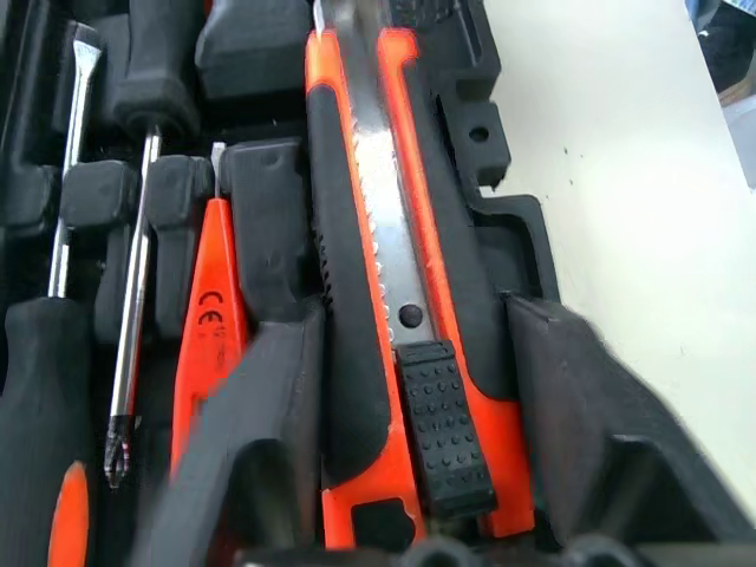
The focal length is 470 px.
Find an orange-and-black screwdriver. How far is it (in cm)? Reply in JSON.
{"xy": [216, 331], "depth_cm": 10.6}
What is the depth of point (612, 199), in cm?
13.6
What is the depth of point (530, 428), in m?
0.088
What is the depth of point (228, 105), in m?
0.136
